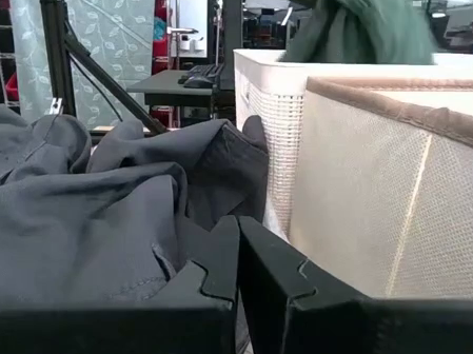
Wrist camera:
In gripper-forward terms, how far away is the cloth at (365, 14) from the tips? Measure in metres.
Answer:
Around 0.259 metres to go.
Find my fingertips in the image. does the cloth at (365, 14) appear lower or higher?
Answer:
In the image, the cloth at (365, 14) appears higher than the fingertips.
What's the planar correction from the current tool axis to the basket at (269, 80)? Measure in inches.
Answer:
To line the gripper up with the basket at (269, 80) in its own frame, it should move 1.6 inches to the right and 1.1 inches up.
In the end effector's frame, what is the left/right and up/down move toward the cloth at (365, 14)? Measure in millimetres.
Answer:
To line the gripper up with the cloth at (365, 14) in its own frame, it should move 142 millimetres to the right and 84 millimetres up.
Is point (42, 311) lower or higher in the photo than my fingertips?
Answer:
In the photo, point (42, 311) appears lower than the fingertips.
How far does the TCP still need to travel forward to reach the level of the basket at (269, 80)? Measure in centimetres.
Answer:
Approximately 18.6 centimetres.
